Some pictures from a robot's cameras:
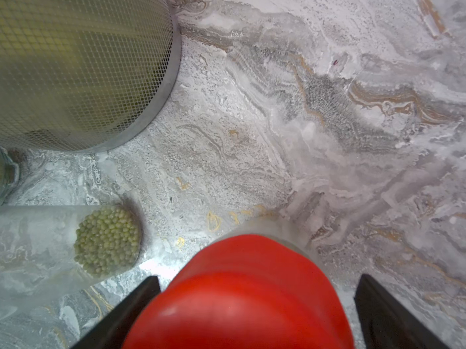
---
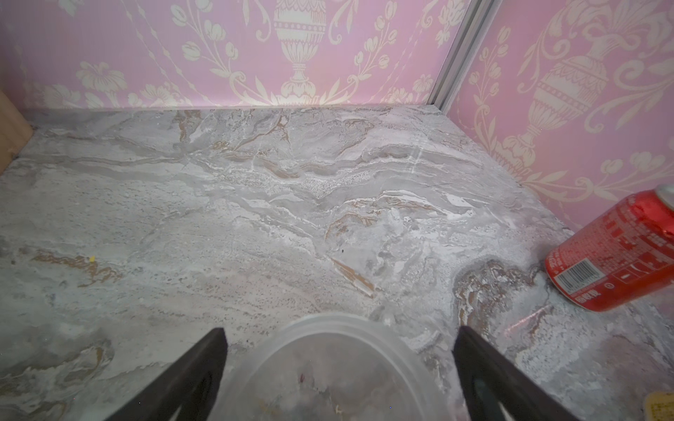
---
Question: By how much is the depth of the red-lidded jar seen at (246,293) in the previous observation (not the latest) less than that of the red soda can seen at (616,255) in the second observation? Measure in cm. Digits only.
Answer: 14.9

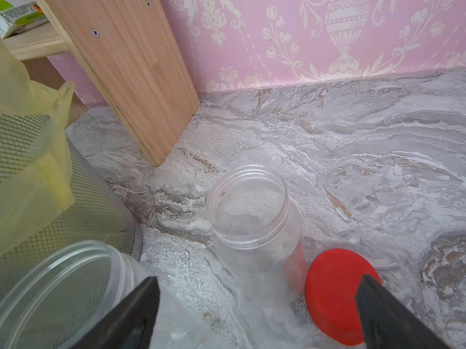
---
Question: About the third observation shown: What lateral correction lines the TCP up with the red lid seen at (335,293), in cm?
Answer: right: 7.1

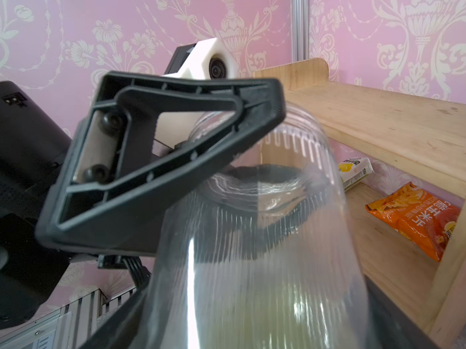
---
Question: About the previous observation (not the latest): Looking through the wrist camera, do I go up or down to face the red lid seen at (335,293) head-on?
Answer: down

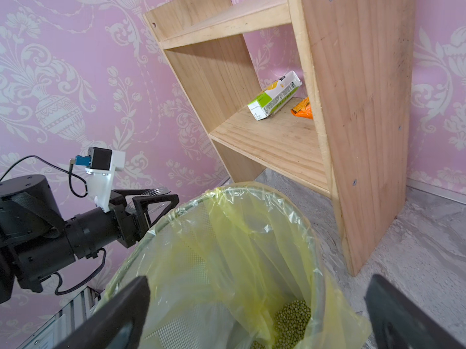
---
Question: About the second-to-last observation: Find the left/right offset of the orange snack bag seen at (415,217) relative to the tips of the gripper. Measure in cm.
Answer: right: 26.6

